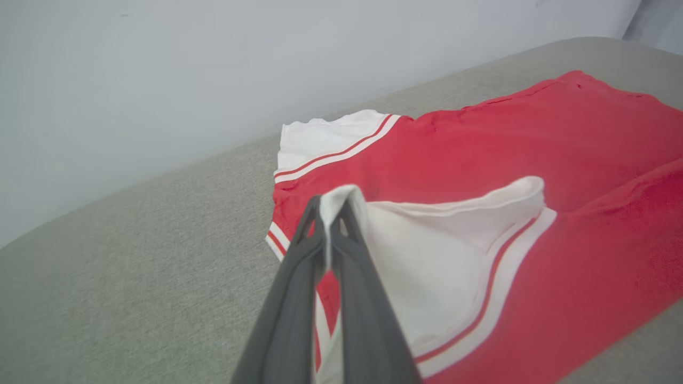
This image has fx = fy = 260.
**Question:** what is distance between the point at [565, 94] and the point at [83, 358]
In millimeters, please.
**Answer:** Just about 560 millimetres.

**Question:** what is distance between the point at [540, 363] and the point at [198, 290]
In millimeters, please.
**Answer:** Just about 237 millimetres.

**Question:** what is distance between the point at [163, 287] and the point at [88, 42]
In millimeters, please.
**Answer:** Just about 363 millimetres.

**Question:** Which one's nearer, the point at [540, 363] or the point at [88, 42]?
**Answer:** Looks like the point at [540, 363].

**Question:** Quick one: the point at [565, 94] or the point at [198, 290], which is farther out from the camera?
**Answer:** Farther: the point at [565, 94]

